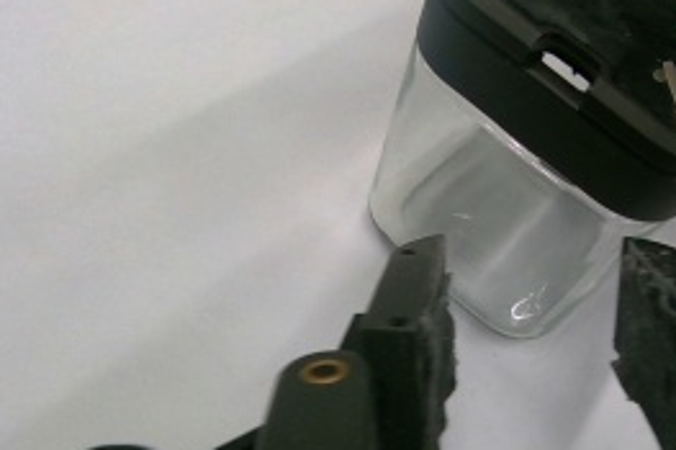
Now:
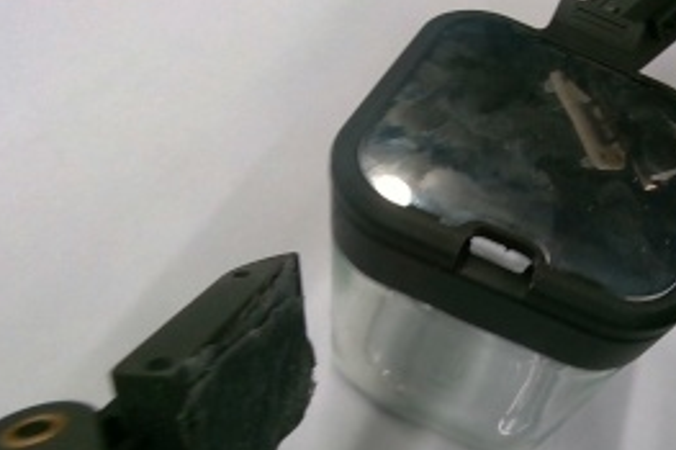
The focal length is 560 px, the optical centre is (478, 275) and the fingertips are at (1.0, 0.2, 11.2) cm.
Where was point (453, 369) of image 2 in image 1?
[489, 228]
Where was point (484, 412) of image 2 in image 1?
[501, 289]
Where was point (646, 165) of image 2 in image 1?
out of view
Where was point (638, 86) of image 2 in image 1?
out of view
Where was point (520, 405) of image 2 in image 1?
[540, 284]
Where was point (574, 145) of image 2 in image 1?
[656, 16]
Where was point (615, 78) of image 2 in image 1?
out of view
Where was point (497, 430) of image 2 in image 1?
[510, 313]
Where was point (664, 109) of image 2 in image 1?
out of view
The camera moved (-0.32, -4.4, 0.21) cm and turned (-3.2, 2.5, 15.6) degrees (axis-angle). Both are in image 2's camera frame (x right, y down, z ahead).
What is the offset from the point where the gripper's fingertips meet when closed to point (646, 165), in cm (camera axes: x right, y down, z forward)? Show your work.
In image 1: out of view, so can't triangulate
Depth ~ 11.7 cm
Right of the camera = (x - centre x) * depth / focal length = (646 - 478) * 11.7 / 560 = 3.5 cm
Down from the camera = (y - centre y) * depth / focal length = (165 - 275) * 11.7 / 560 = -2.3 cm
Offset = (right, down, depth) - fingertips = (3.5, -2.3, 11.7) - (1.0, 0.2, 11.2) = (2.5, -2.5, 0.5) cm
If I closed now, would that point be between the fingertips? no
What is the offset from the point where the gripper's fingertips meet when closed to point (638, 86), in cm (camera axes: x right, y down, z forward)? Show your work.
In image 1: out of view, so can't triangulate
Depth ~ 13.2 cm
Right of the camera = (x - centre x) * depth / focal length = (638 - 478) * 13.2 / 560 = 3.8 cm
Down from the camera = (y - centre y) * depth / focal length = (86 - 275) * 13.2 / 560 = -4.5 cm
Offset = (right, down, depth) - fingertips = (3.8, -4.5, 13.2) - (1.0, 0.2, 11.2) = (2.8, -4.7, 2.0) cm
If I closed now, would that point be between the fingertips? no
